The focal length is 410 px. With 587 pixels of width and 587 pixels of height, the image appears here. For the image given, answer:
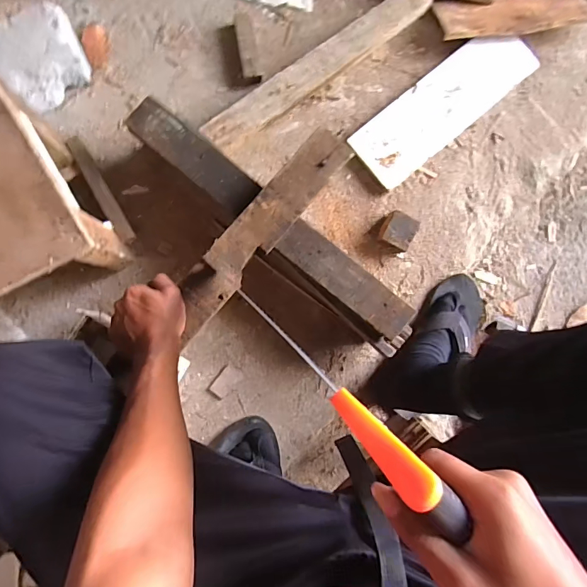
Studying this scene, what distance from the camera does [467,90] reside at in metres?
0.758

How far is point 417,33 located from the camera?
2.506ft

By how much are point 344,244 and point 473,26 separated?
465 mm

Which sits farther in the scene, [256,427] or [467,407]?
[256,427]

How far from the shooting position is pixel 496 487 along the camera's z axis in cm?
23.7

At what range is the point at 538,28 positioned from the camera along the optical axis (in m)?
0.771

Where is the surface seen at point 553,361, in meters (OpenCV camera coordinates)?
(0.289, 0.075, 0.451)

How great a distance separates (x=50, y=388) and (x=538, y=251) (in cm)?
86.4

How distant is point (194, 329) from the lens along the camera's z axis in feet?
1.757

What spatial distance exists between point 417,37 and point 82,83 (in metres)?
0.606

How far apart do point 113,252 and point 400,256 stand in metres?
0.473

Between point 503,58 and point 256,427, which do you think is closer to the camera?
point 256,427

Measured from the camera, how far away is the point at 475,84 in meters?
0.762

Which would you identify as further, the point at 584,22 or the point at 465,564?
the point at 584,22

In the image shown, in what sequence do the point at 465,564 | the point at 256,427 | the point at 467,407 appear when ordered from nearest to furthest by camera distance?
the point at 465,564, the point at 467,407, the point at 256,427

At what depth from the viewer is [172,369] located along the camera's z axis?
17.69 inches

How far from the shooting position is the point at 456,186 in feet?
2.487

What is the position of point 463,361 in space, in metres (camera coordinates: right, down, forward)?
(0.235, 0.093, 0.560)

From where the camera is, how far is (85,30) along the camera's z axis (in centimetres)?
68.0

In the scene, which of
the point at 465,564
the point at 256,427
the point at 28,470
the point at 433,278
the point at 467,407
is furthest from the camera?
the point at 433,278

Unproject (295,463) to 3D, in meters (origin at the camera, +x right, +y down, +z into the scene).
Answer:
(0.004, 0.293, 0.702)

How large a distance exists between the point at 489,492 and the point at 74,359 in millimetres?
387

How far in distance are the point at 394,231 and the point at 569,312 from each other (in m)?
0.419
